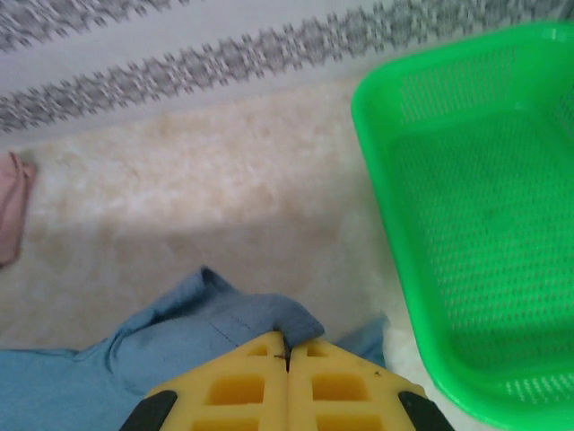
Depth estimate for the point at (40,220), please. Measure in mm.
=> Looks like 568 millimetres.
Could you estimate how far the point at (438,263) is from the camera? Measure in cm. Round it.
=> I'd say 39 centimetres.
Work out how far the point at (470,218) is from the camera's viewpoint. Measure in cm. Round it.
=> I'd say 40 centimetres.
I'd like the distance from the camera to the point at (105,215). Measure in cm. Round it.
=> About 54 centimetres.
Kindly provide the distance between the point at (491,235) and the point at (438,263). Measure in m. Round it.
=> Just about 0.07 metres.
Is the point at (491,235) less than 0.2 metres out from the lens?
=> No
